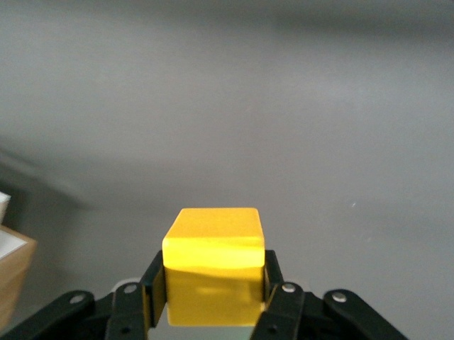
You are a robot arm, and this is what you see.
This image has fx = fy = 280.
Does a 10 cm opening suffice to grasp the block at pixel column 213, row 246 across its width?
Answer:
Yep
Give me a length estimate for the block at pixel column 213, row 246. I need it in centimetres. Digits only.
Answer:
6.6
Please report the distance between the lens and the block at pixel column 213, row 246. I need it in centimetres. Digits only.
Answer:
12.8
